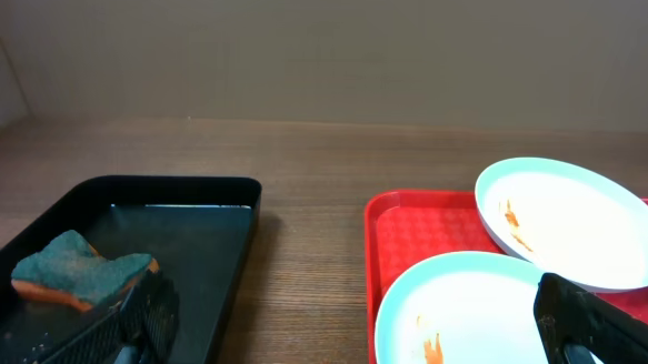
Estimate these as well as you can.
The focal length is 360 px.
Looking at the black tray located at (181,219), you'd find the gripper off to the right in this shot.
Left/right direction to push the pale mint-white round plate located at (567,221) to the large red rectangular plastic tray located at (424,224): left.
direction to move the pale mint-white round plate located at (567,221) to reach the sponge located at (65,275), left or right: left
In image terms, the vertical direction the black tray located at (181,219) must move to reach the sponge located at (65,275) is down.
Pushing the pale mint-white round plate located at (567,221) to the sponge located at (65,275) moves it, in depth from the camera, closer
